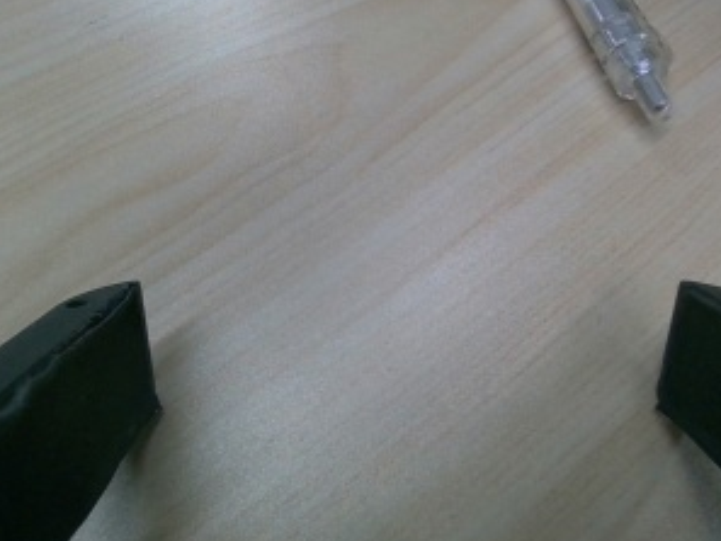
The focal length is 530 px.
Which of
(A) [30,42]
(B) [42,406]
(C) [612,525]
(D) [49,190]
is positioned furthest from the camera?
(A) [30,42]

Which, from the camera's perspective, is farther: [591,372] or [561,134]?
[561,134]

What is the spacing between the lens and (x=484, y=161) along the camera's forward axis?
125 mm

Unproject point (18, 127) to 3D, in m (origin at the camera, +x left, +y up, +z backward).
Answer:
(0.084, 0.035, -0.127)

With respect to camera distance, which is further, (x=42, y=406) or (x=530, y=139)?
(x=530, y=139)

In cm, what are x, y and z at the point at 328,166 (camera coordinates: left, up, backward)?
(0.7, 2.4, -12.3)

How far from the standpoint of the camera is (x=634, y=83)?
128mm

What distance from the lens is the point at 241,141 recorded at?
0.414 feet

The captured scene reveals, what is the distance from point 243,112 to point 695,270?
0.359 feet

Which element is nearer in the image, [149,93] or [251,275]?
[251,275]

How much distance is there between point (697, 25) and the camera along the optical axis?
5.76 inches

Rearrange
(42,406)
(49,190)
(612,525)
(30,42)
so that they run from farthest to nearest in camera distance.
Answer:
1. (30,42)
2. (49,190)
3. (612,525)
4. (42,406)

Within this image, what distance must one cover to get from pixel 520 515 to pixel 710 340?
0.043m

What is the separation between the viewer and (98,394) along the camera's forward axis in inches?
2.78

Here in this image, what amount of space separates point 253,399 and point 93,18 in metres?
0.118

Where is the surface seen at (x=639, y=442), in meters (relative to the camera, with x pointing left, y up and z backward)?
(-0.052, -0.032, -0.098)

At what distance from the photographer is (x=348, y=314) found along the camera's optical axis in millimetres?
108

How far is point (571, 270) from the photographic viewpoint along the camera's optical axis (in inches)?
4.44

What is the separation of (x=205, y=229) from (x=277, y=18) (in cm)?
6.9

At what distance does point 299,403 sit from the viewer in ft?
0.327

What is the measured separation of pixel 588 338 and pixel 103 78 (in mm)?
132

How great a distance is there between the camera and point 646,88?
12.6 cm
